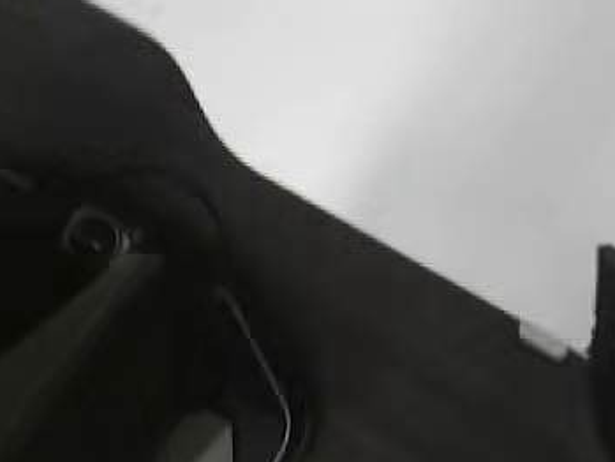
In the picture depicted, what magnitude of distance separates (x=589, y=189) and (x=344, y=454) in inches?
32.20

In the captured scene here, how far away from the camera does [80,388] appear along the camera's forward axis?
93 millimetres

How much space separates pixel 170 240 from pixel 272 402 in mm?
227

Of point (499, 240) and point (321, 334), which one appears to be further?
point (321, 334)

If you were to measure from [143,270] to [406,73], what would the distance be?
21.0 centimetres

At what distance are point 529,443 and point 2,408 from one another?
1030 millimetres

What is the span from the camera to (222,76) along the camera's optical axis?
312 millimetres

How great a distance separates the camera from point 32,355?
0.313 ft

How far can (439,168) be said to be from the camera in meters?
0.31

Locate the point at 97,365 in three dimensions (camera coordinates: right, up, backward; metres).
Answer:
(-0.022, -0.014, -0.096)

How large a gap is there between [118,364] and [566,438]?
1.02 meters

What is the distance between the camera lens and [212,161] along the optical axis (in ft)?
3.49

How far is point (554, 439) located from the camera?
3.413 feet

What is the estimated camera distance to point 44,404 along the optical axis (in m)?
0.09

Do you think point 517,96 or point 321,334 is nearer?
point 517,96

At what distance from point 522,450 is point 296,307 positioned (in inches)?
12.49

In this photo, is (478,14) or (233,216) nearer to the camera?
(478,14)

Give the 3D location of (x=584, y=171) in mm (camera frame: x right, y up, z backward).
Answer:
(99, 21, -302)

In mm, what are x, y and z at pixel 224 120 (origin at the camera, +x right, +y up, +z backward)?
(-30, 40, -313)

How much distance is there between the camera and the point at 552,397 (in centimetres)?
103.6

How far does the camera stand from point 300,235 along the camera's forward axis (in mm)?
1062
